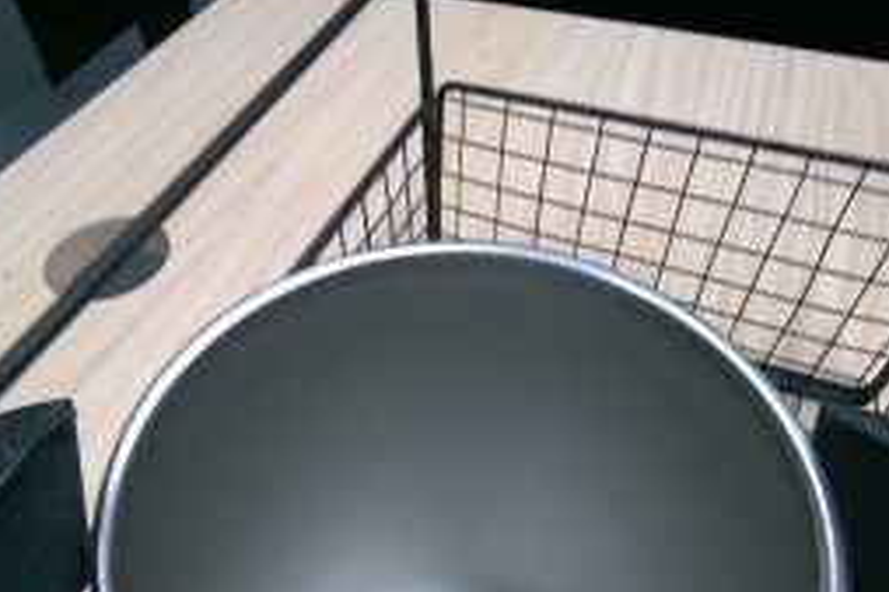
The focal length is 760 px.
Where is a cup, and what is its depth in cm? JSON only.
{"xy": [467, 537], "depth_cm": 15.8}
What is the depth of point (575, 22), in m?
0.395
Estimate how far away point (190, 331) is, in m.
0.271
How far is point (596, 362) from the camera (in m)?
0.118
